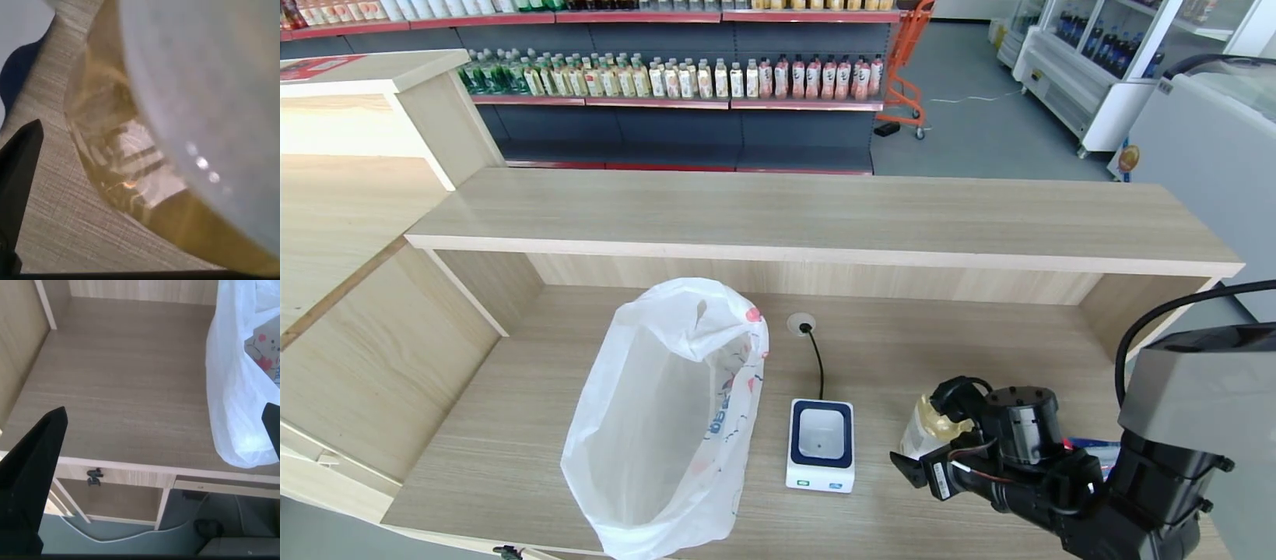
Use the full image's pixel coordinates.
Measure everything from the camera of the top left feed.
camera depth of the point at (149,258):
154 mm
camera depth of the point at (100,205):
155 mm
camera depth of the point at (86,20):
159 mm
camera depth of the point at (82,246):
154 mm
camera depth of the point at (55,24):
157 mm
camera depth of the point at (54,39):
157 mm
